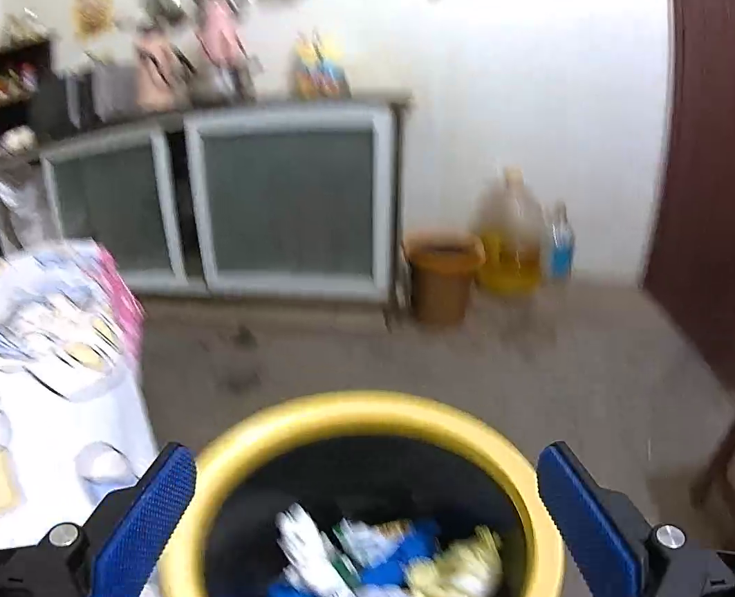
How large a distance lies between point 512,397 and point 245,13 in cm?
176.5

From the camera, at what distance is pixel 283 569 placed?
348 mm

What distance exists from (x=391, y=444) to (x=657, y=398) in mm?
1111

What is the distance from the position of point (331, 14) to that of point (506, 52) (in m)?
0.710

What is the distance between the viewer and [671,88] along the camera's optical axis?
1.340 m

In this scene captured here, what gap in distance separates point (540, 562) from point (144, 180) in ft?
4.855

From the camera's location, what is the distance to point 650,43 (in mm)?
1289

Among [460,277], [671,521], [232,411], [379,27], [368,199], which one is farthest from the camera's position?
[379,27]

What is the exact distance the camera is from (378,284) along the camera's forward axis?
1327 mm

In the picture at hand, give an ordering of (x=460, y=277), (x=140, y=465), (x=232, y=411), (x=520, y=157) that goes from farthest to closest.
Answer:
1. (x=520, y=157)
2. (x=460, y=277)
3. (x=232, y=411)
4. (x=140, y=465)

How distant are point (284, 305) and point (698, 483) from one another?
52.83 inches

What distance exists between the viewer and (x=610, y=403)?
1048 mm

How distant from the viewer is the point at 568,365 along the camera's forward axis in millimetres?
1222

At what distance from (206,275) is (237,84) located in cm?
64.7

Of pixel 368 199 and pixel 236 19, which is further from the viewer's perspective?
pixel 236 19

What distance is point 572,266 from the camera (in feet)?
5.904

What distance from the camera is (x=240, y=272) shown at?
54.00 inches

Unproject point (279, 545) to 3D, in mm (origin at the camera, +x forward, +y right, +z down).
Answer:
(347, -84, 232)

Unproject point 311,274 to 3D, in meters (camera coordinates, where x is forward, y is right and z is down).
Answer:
(1.352, -0.178, -0.076)

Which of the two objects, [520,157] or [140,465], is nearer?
[140,465]

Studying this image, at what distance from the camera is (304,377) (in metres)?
1.184

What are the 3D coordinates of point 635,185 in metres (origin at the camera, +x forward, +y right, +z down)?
(1.589, 1.194, -0.524)

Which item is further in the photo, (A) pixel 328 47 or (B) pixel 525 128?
(B) pixel 525 128
